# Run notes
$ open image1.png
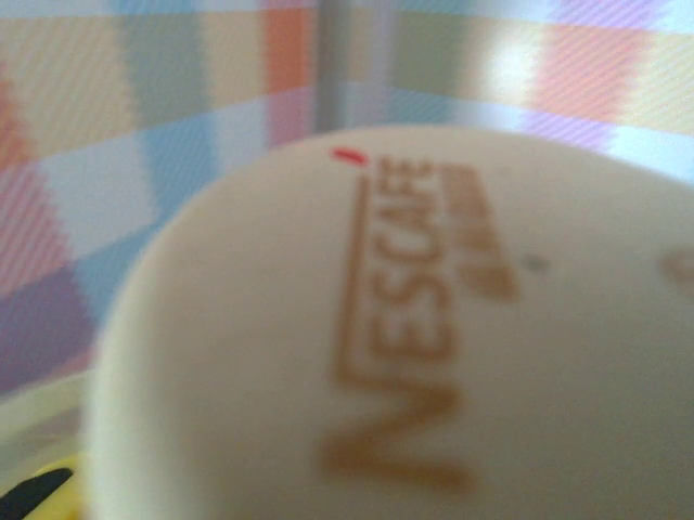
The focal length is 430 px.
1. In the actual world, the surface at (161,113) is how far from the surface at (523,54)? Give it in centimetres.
37.8 centimetres
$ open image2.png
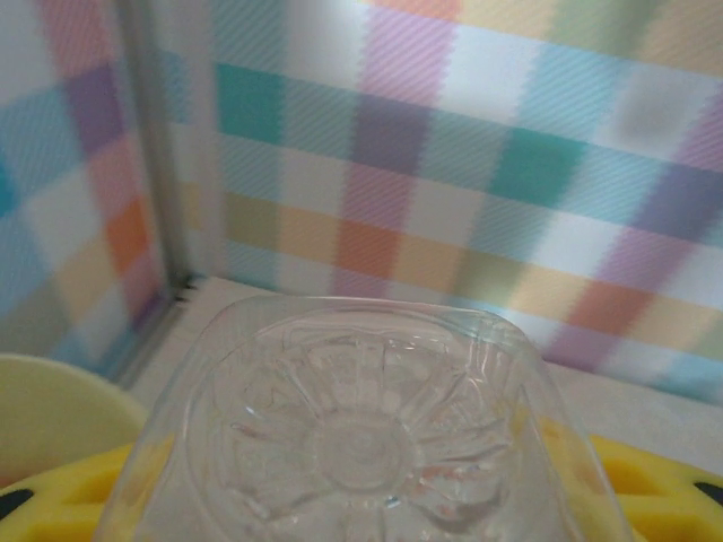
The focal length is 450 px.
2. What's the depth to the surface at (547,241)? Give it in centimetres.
57.0 centimetres
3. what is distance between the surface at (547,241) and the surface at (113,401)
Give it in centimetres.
51.6 centimetres
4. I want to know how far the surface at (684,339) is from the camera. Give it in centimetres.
62.2 centimetres
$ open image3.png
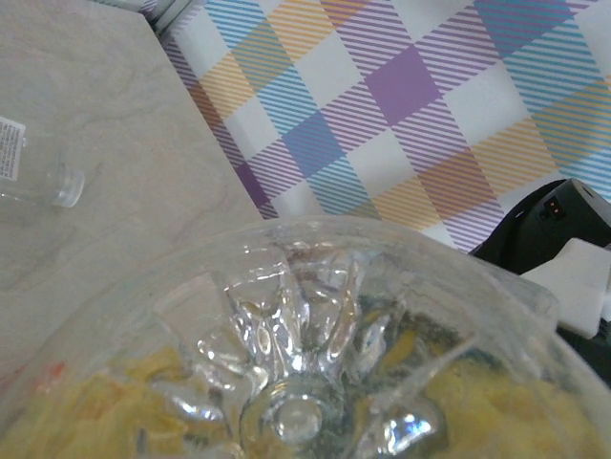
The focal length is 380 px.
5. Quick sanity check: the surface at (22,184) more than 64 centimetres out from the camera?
no
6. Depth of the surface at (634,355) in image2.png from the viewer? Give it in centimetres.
65.9 centimetres
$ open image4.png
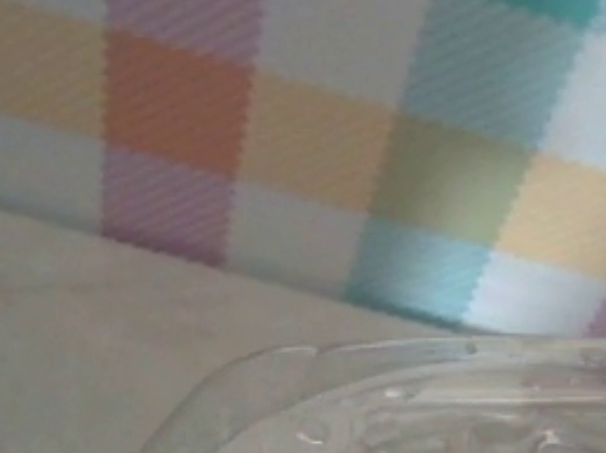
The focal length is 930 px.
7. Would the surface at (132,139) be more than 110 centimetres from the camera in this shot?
no
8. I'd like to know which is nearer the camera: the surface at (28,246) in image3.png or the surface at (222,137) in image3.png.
the surface at (28,246) in image3.png
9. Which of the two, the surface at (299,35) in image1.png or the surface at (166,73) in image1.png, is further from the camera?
the surface at (299,35) in image1.png
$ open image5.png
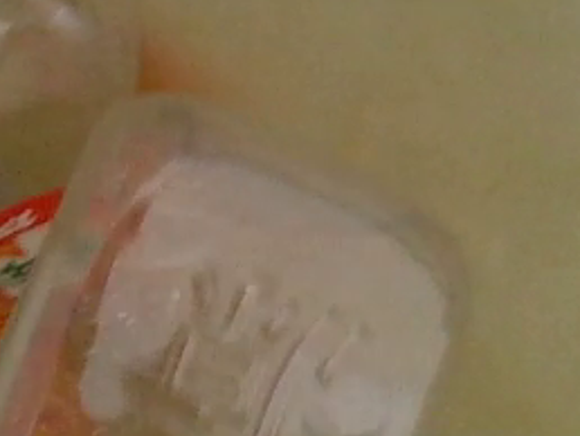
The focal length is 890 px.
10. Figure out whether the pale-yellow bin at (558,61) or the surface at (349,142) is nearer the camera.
the pale-yellow bin at (558,61)
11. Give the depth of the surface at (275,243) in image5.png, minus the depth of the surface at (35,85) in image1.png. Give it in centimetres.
-13.9 centimetres
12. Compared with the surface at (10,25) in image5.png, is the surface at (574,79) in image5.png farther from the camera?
no
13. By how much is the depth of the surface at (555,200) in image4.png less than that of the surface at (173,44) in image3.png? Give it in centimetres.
12.8 centimetres
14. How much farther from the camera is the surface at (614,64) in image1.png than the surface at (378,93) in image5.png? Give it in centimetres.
28.3 centimetres
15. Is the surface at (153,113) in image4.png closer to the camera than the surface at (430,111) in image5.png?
no
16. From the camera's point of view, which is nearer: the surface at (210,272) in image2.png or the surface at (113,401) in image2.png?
the surface at (113,401) in image2.png
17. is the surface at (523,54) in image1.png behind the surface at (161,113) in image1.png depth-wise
yes
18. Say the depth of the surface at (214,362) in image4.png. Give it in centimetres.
60.9 centimetres
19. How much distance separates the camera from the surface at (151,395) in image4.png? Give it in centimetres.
58.5 centimetres
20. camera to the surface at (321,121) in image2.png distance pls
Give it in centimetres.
53.1 centimetres
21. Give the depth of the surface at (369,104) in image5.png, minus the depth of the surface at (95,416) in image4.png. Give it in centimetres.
-42.8 centimetres
